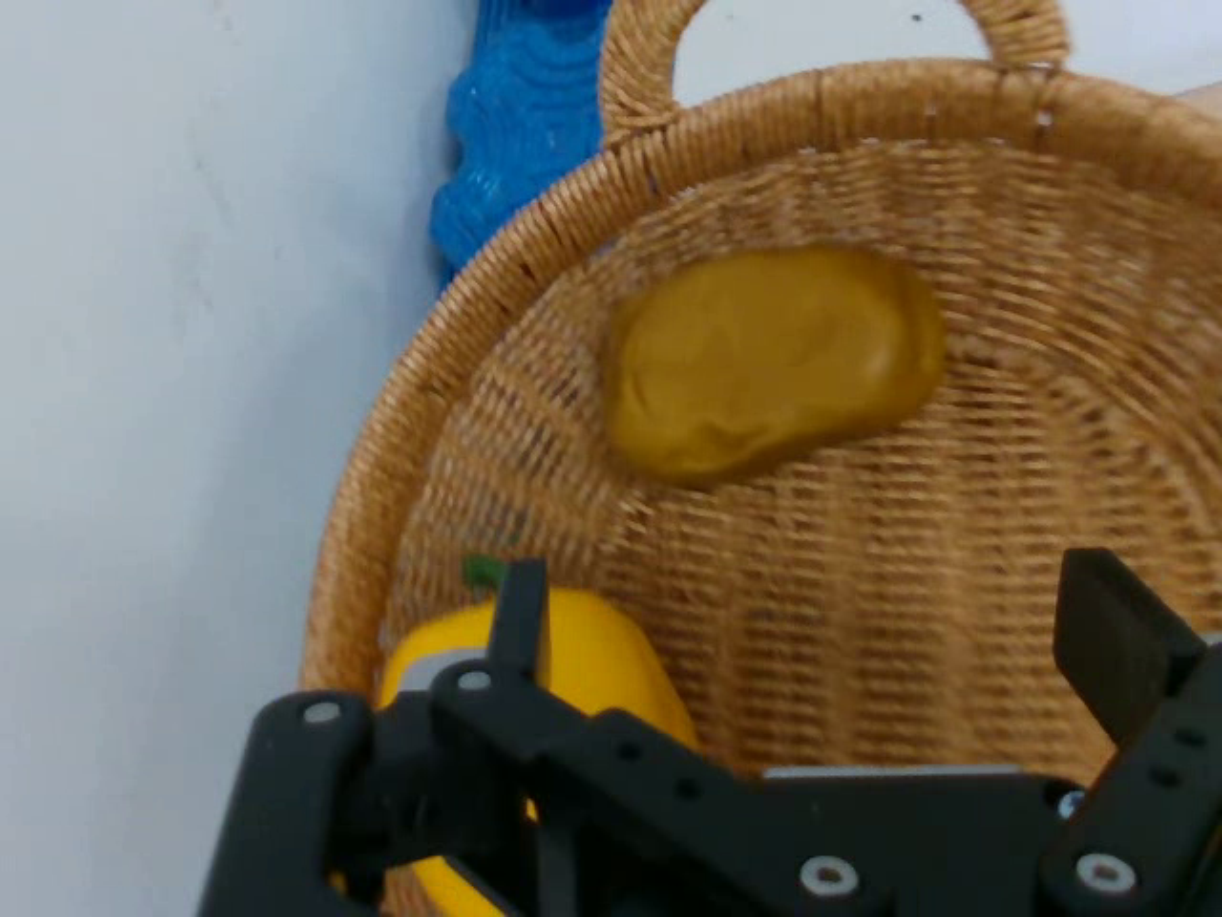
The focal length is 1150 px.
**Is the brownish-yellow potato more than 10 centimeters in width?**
No

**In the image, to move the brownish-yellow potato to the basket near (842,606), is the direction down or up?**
Down

